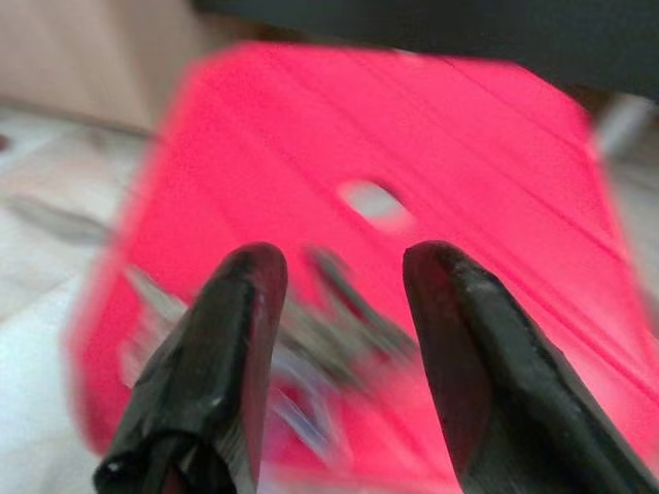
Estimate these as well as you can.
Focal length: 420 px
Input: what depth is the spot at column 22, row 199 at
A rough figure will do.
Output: 0.79 m
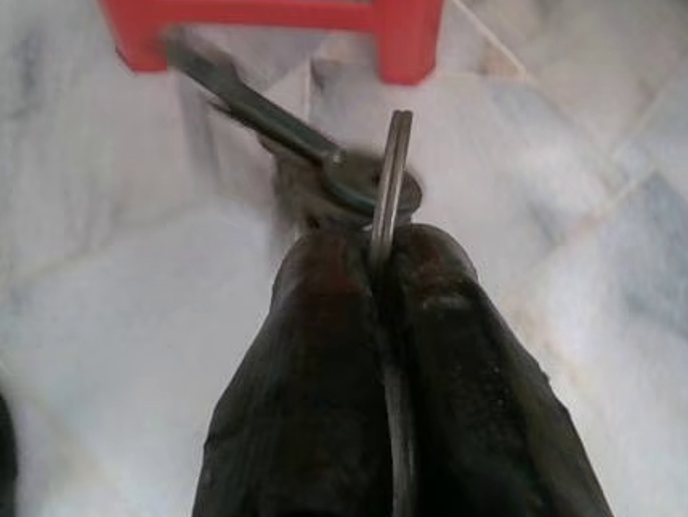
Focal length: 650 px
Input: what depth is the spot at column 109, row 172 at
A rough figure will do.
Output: 0.67 m
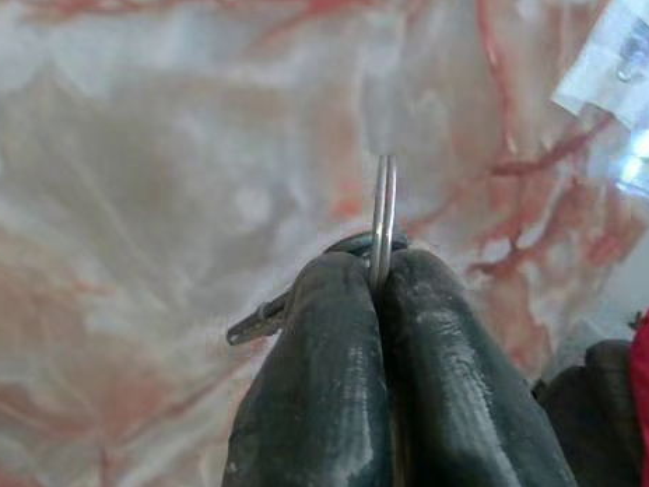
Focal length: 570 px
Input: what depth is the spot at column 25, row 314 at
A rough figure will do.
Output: 0.27 m
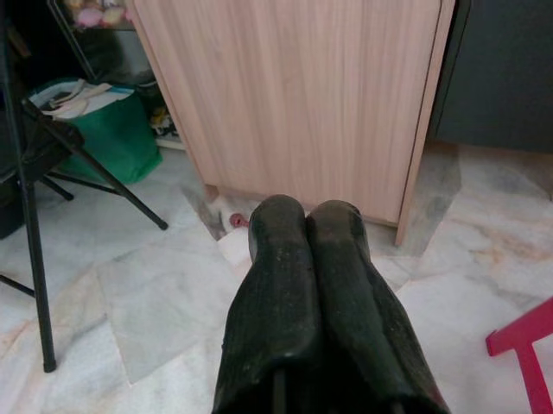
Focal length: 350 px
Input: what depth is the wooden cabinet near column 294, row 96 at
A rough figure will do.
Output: 0.69 m
